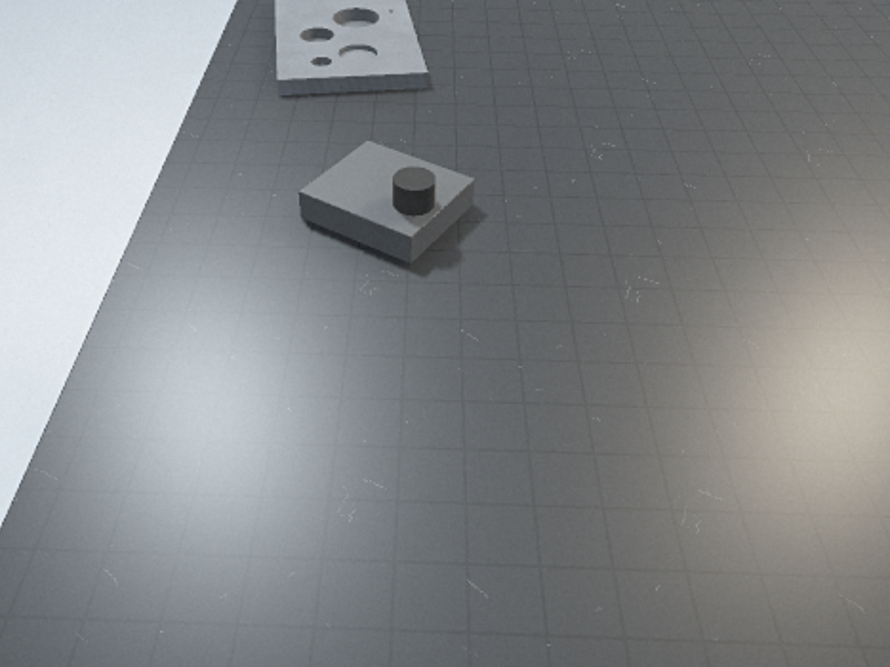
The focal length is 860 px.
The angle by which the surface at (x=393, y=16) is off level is 0°.
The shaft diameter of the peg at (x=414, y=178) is 3 centimetres.
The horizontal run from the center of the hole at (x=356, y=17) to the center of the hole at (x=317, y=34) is 6 centimetres.
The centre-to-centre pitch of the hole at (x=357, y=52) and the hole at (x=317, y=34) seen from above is 6 centimetres.
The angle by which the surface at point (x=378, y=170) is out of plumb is 90°.
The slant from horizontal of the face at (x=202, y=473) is 0°.
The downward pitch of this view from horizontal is 43°.
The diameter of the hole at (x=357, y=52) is 4 centimetres.
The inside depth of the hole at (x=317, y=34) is 1 centimetre.
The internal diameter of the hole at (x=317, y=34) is 4 centimetres.
